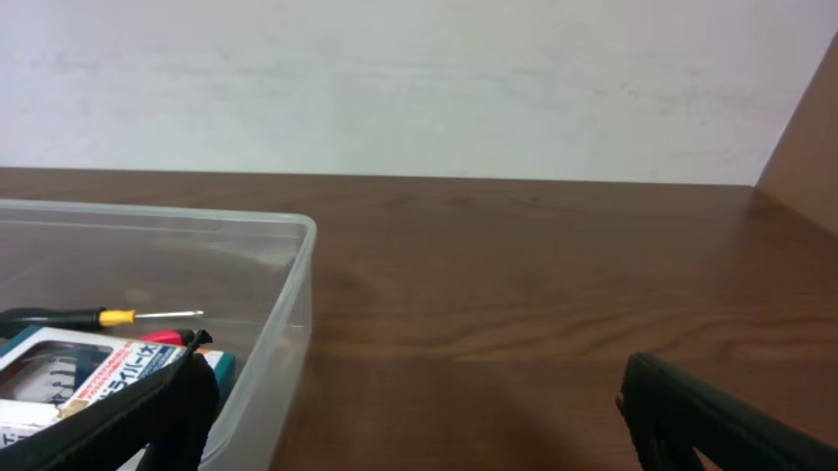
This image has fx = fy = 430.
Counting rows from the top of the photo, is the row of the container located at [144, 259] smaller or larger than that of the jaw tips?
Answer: The row number is smaller for the container located at [144, 259].
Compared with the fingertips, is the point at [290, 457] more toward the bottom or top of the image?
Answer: The point at [290, 457] is closer to the bottom edge than the fingertips.
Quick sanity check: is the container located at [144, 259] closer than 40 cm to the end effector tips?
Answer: yes
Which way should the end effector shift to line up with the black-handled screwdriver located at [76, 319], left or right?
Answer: To center on the black-handled screwdriver located at [76, 319], the arm must translate left.
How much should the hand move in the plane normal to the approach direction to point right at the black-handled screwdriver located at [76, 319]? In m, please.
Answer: In the gripper's own frame, pointing the fingers straight at the black-handled screwdriver located at [76, 319] calls for a shift of 0.252 m left and 0.116 m down.
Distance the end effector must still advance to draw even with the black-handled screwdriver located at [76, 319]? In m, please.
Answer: Counting only the direction the gripper points, the black-handled screwdriver located at [76, 319] is ahead of the jaw tips by 0.183 m.
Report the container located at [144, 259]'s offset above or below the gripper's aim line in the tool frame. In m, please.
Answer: In the end effector's frame, the vertical correction needed to align with the container located at [144, 259] is 0.076 m down.
